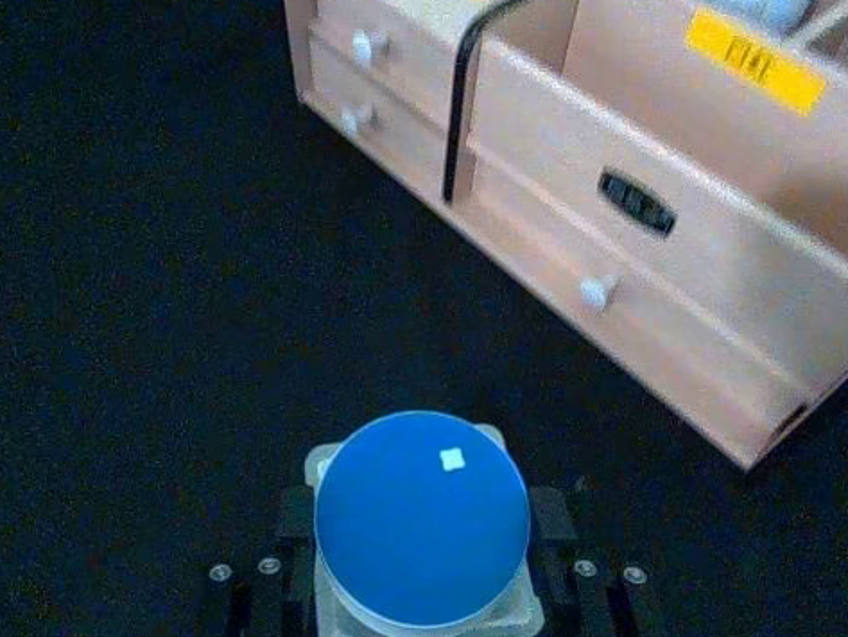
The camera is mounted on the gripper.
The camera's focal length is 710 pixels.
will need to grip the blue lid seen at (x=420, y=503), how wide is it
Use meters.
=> 0.045 meters
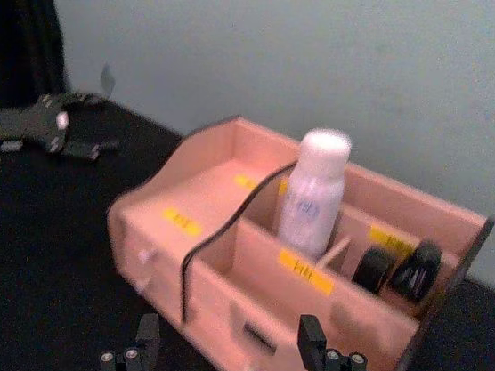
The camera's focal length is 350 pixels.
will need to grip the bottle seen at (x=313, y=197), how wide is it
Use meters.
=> 0.041 meters
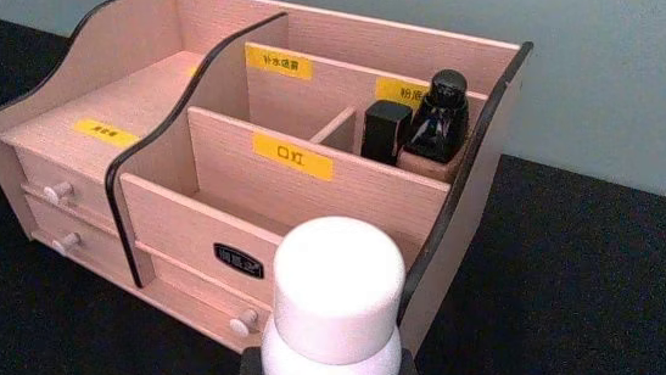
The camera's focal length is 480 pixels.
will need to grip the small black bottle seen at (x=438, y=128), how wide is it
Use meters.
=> 0.025 meters
